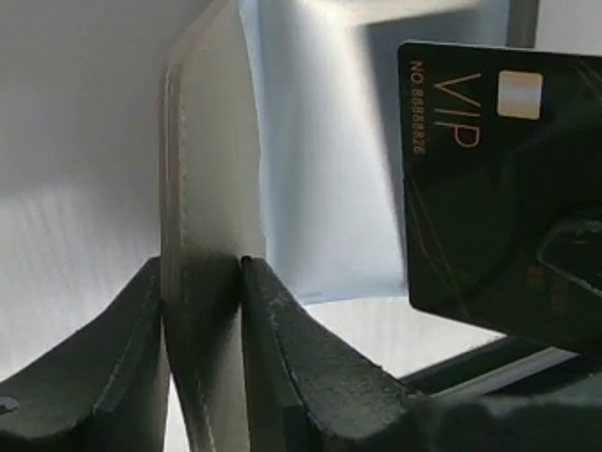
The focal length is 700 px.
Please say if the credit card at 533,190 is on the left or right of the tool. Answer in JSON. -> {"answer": "right"}
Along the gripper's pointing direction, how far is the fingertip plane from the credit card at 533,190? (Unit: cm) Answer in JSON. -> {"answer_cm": 2.8}
